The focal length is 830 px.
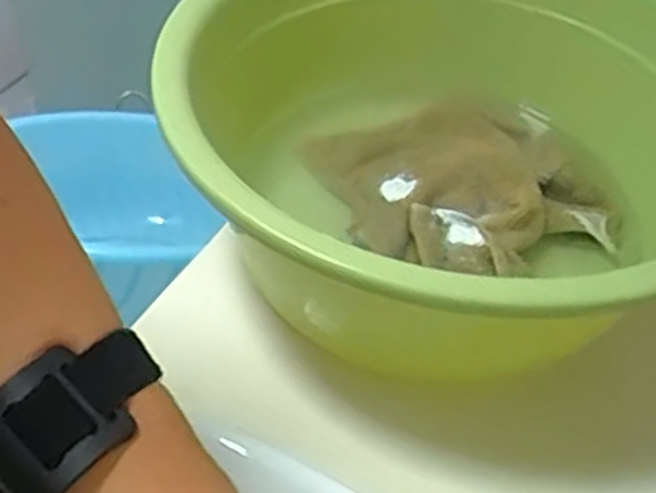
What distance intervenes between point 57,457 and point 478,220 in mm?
367

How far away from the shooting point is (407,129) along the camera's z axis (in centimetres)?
60.2

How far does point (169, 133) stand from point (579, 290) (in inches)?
8.10

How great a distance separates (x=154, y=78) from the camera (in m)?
0.448

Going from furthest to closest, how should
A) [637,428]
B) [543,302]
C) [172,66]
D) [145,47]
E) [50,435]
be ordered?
[145,47], [637,428], [172,66], [543,302], [50,435]

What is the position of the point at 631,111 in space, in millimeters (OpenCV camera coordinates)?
(207, -92, 601)

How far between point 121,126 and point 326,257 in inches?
27.58

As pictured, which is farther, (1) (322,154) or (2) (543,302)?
(1) (322,154)

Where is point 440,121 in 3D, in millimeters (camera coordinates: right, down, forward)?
(77, -87, 600)

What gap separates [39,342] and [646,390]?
0.407 metres

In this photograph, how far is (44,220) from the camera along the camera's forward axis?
10.58 inches

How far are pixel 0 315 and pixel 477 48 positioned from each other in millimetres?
475

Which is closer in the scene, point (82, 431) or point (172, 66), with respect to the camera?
point (82, 431)

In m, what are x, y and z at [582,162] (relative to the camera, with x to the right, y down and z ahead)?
(0.170, -0.056, 0.587)

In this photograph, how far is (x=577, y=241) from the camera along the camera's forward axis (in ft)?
1.783

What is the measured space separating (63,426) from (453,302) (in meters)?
0.180

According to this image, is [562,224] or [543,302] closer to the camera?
[543,302]

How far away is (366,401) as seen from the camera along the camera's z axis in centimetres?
49.7

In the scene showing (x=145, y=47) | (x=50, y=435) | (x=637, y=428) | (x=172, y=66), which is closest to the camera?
(x=50, y=435)

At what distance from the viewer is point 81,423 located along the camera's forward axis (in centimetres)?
23.3

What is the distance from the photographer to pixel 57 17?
3.246 ft

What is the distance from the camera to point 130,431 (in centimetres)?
24.1

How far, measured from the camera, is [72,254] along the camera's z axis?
10.67 inches
